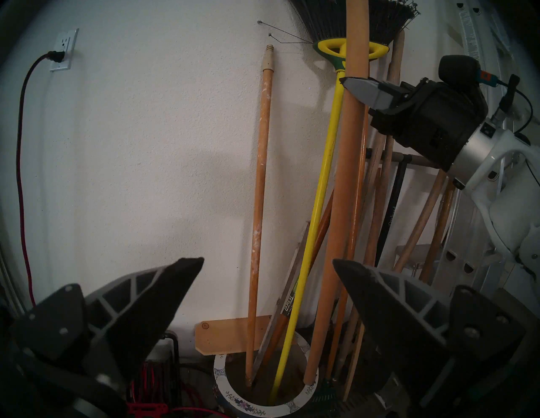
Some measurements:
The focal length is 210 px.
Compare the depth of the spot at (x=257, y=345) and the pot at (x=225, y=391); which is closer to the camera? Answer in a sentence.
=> The pot at (x=225, y=391) is in front.
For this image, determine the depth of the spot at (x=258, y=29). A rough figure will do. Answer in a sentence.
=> It's 46 centimeters away.
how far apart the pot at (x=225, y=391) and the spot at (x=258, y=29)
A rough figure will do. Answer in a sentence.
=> My estimate is 103 centimeters.
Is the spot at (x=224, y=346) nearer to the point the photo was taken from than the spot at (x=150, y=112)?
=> nope
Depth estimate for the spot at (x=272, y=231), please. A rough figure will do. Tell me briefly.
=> Close to 69 centimeters.
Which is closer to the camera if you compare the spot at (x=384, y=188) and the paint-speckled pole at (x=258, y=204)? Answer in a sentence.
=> The paint-speckled pole at (x=258, y=204) is nearer the lens.
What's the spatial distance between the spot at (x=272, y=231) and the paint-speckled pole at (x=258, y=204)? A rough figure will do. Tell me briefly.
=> Somewhere around 18 centimeters.
